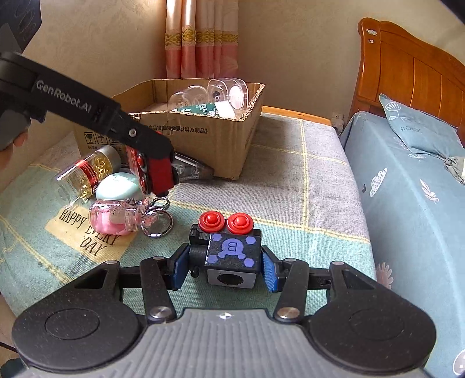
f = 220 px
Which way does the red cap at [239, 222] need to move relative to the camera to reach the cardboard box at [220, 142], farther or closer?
Farther.
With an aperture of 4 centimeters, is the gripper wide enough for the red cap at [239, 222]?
Yes.
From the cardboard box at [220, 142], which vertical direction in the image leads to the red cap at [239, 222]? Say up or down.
Down.
